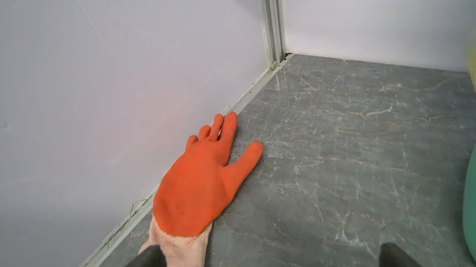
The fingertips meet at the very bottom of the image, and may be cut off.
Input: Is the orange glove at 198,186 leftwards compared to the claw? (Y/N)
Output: Y
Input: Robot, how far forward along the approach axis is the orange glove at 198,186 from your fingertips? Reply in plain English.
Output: The orange glove at 198,186 lies ahead of the gripper tips, along the gripper axis, by 5.4 inches.
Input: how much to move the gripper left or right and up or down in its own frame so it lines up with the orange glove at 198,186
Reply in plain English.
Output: The in-plane displacement from the gripper axis to the orange glove at 198,186 amounts to 3.0 inches to the left and 2.9 inches down.
